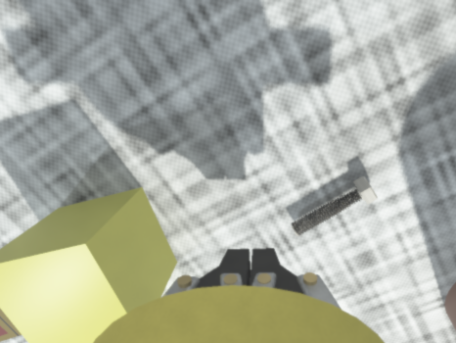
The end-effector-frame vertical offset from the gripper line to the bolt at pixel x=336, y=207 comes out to 1.3 centimeters up.
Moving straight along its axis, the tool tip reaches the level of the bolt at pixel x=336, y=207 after 2.8 centimeters.
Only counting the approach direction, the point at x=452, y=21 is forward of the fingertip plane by 3.7 centimeters.
